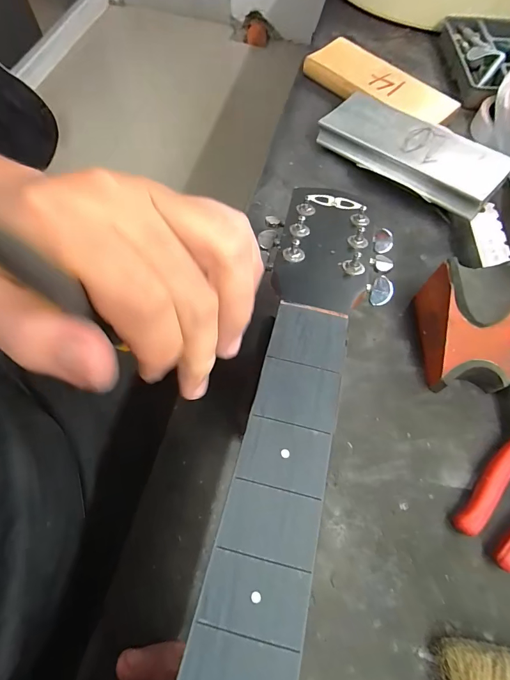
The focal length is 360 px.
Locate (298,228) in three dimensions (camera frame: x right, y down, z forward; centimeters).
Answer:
(3.4, -8.5, 27.7)

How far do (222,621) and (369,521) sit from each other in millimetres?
161

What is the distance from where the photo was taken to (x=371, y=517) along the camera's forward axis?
10.72 inches

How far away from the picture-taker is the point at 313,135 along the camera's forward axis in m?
0.445

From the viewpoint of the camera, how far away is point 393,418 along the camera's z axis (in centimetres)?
30.7

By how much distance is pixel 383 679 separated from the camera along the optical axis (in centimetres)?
23.1

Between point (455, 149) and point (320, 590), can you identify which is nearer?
point (320, 590)

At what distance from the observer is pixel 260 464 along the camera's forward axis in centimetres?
17.7

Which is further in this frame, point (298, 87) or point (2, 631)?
point (298, 87)

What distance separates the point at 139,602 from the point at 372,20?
79.5 cm

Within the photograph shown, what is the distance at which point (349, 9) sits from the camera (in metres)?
0.575

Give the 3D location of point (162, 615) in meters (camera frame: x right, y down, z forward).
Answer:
(-0.062, 0.184, 0.236)

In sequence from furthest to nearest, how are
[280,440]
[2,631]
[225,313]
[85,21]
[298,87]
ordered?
1. [85,21]
2. [298,87]
3. [2,631]
4. [280,440]
5. [225,313]

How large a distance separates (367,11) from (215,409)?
2.183 ft

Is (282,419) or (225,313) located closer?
(225,313)

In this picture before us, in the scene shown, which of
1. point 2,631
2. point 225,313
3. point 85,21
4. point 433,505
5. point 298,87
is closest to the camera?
point 225,313

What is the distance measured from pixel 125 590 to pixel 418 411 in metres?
0.267

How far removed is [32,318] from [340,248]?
21.2 centimetres

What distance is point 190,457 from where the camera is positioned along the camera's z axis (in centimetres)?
28.8

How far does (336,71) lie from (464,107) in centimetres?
17.7

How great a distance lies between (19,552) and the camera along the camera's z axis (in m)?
0.246

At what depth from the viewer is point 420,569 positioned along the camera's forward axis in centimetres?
25.9

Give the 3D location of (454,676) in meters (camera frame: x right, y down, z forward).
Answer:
(0.124, 0.209, 0.216)
